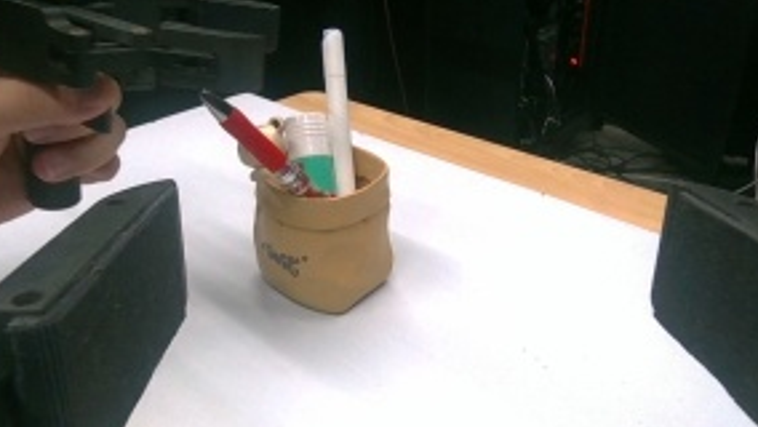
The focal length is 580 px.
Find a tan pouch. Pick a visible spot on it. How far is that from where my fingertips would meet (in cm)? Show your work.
Where the fingertips would meet: pixel (402, 207), depth ≈ 11.2 cm
Tan pouch: pixel (321, 236), depth ≈ 31.0 cm
Ahead = object depth − fingertip depth = 31.0 − 11.2 = 19.8 cm
Right of the fingertips ≈ -2.8 cm
Down from the fingertips ≈ 2.7 cm
Total distance = √(ahead² + right² + down²) = √(19.8² + (-2.8)² + 2.7²) = 20.2 cm
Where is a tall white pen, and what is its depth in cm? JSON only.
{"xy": [332, 36], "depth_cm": 36.1}
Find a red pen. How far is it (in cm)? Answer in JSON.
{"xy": [236, 124], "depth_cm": 27.6}
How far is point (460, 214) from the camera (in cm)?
43.3
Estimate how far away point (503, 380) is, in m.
0.285
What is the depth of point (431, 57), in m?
1.620
